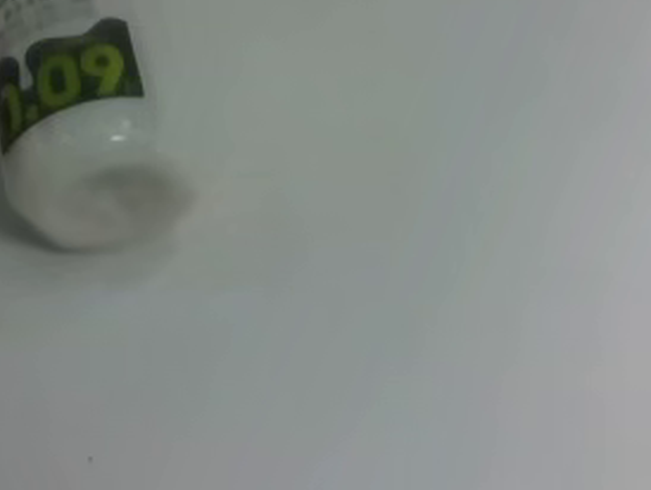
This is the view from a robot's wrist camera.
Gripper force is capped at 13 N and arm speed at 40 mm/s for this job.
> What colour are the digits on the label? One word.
Green
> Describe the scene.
A white, rounded container with a dark label lies partly in view at the upper left. The rest of the photo is a plain, pale surface with a tiny dark speck near the bottom left. The image is dim and a little blurry.
> What's the distance to the surface at [647, 438] from the camera position in mm?
Around 393 millimeters.
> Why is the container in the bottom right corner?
It's at the upper left instead.
> What's the distance to the bottle at pixel [60, 32] from the camera position in mm?
Around 386 millimeters.
> How far is the surface at [521, 481] from the bottle at pixel [60, 32] in mm?
Around 169 millimeters.
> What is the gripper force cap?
13 N
